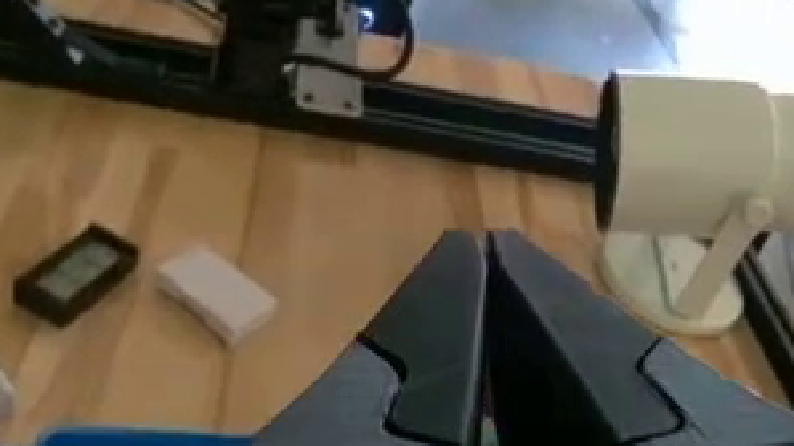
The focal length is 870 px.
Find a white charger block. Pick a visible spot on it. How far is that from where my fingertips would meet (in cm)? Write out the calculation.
Where the fingertips would meet: at (503, 282), depth: about 10.9 cm
White charger block: at (229, 303), depth: about 48.6 cm
Forward = object depth - fingertip depth = 48.6 - 10.9 = 37.7 cm
Right of the fingertips: about -11.7 cm
Down from the fingertips: about 7.6 cm
Distance = sqrt(forward^2 + right^2 + down^2) = sqrt(37.7^2 + (-11.7)^2 + 7.6^2) = 40.2 cm
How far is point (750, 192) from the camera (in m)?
0.538
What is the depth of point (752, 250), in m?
0.651
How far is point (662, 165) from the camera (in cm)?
53.9
